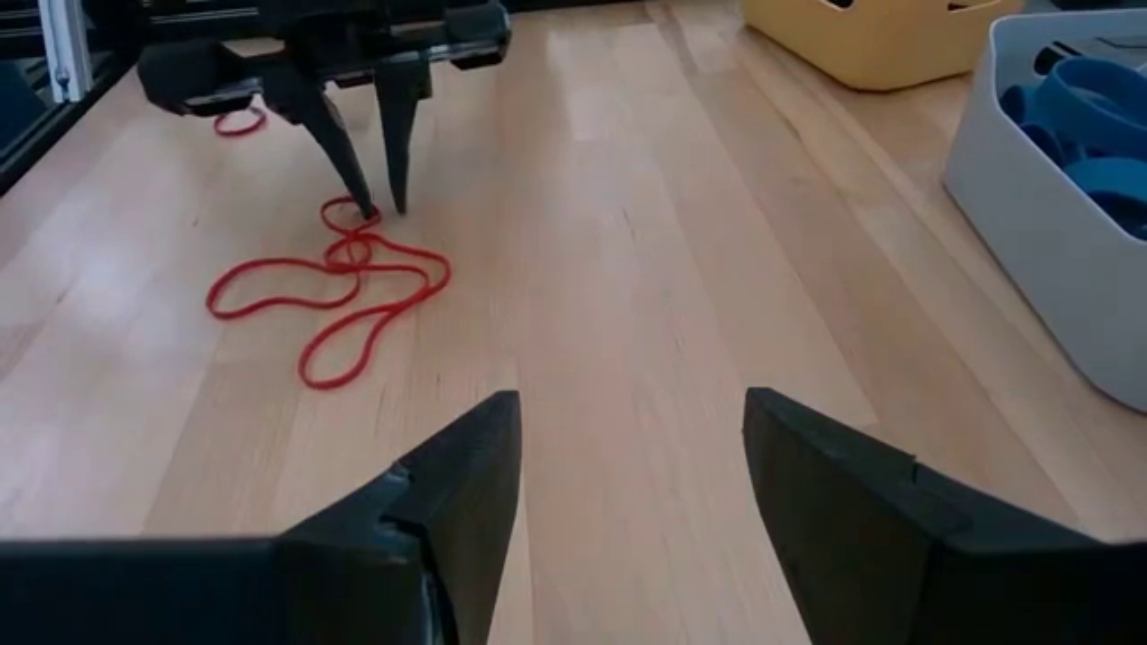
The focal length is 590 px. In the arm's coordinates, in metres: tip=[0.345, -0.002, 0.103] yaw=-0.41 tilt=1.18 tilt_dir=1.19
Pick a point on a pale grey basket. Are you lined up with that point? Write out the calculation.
Pale grey basket: at (1072, 260)
Spot straight below the gripper: (626, 630)
Offset right in the image: about 0.187 m
Offset up in the image: about 0.124 m
Image right, in the arm's axes = (cos(yaw), sin(yaw)) = (cos(-0.41), sin(-0.41)) = (0.917, -0.399)
Image up, in the arm's axes = (-sin(yaw), cos(yaw)) = (0.399, 0.917)
Move = offset right * image right + offset up * image up = 0.187 * (0.917, -0.399) + 0.124 * (0.399, 0.917) = (0.221, 0.039) m
Target = tip + move = (0.345, -0.002) + (0.221, 0.039) = (0.566, 0.037) m
Length of the move = sqrt(0.221^2 + 0.039^2) = 0.224 m
Lined up (within 0.02 m)? 0.224 >= 0.02, so no
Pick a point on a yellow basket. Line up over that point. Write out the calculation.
Yellow basket: at (882, 43)
Spot straight below the gripper: (626, 630)
Offset right in the image: about 0.186 m
Offset up in the image: about 0.336 m
Image right, in the arm's axes = (cos(yaw), sin(yaw)) = (cos(-0.41), sin(-0.41)) = (0.917, -0.399)
Image up, in the arm's axes = (-sin(yaw), cos(yaw)) = (0.399, 0.917)
Move = offset right * image right + offset up * image up = 0.186 * (0.917, -0.399) + 0.336 * (0.399, 0.917) = (0.305, 0.234) m
Target = tip + move = (0.345, -0.002) + (0.305, 0.234) = (0.650, 0.232) m
Length of the move = sqrt(0.305^2 + 0.234^2) = 0.384 m
Lined up before the move (within 0.02 m)? 0.384 >= 0.02, so no
